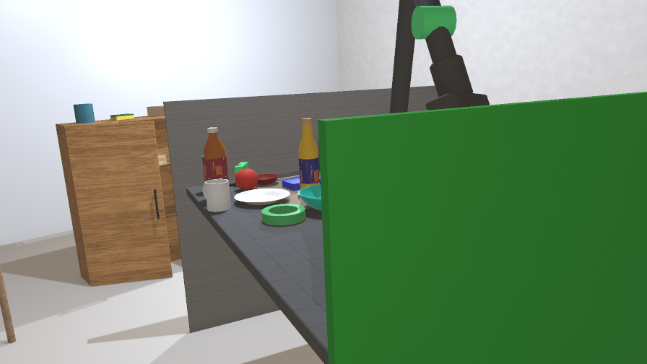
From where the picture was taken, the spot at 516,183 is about 65 cm away.
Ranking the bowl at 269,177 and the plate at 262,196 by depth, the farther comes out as the bowl.
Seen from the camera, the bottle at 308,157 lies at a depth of 138 cm.
